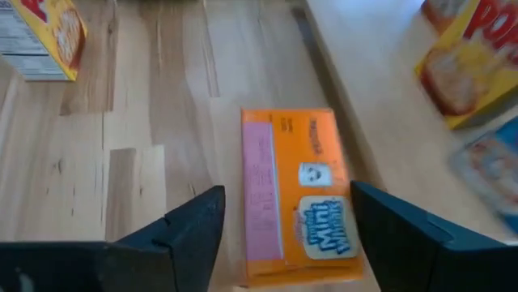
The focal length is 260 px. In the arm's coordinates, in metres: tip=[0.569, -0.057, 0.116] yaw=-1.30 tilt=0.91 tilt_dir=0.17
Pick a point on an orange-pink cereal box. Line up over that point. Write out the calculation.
Orange-pink cereal box: at (299, 195)
Where the gripper would land: (288, 190)
Error right in the picture ~ 0.002 m
Error up in the picture ~ -0.005 m
Picture right, in the arm's axes = (cos(yaw), sin(yaw)) = (cos(-1.30), sin(-1.30)) = (0.267, -0.964)
Picture up, in the arm's axes = (-sin(yaw), cos(yaw)) = (0.964, 0.267)
Move = error right * picture right + error up * picture up = 0.002 * (0.267, -0.964) + (-0.005) * (0.964, 0.267) = (-0.004, -0.003) m
Target = tip + move = (0.569, -0.057) + (-0.004, -0.003) = (0.565, -0.060) m
Length of the move = sqrt((-0.004)**2 + (-0.003)**2) = 0.005 m
Already lined up (within 0.02 m)? 0.005 < 0.02, so yes
